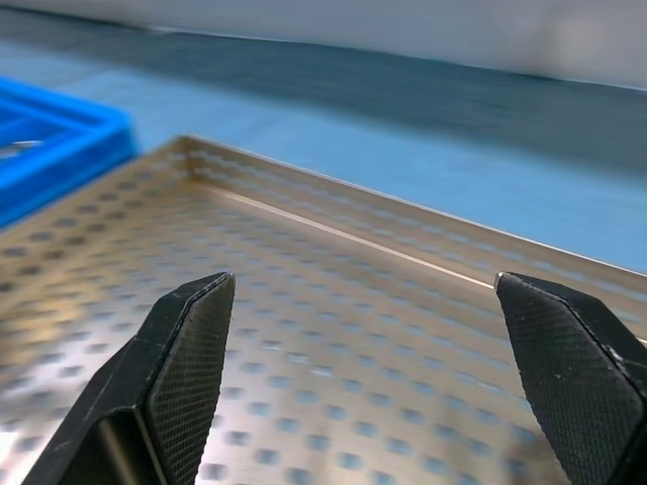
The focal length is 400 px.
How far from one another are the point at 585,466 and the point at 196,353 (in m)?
0.071

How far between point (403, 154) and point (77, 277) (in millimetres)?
250

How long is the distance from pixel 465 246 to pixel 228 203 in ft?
0.534

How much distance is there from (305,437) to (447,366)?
73 mm

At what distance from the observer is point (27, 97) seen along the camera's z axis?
0.315 meters

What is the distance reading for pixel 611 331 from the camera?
0.221 feet

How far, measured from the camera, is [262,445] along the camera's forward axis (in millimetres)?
161

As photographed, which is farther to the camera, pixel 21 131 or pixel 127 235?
pixel 21 131

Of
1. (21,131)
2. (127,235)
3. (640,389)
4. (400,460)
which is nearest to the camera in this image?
(640,389)

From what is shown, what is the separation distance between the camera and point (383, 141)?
339 mm

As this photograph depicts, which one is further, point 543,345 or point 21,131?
point 21,131

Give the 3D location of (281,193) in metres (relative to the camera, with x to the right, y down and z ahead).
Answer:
(-0.026, -0.033, 0.270)

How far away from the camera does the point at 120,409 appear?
56mm

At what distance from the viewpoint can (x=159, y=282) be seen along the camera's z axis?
232 millimetres

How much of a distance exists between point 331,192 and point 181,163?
0.387 feet

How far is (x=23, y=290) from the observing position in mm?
216

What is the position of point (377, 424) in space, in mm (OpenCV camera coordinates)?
(25, 78, 166)

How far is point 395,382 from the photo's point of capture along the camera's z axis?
180mm

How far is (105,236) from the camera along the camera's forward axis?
0.251 m

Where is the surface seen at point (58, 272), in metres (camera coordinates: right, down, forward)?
(-0.153, 0.018, 0.230)

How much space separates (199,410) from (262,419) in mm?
105

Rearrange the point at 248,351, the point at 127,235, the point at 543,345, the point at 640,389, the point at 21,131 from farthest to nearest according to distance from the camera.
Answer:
the point at 21,131
the point at 127,235
the point at 248,351
the point at 543,345
the point at 640,389

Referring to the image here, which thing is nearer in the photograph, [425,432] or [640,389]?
[640,389]
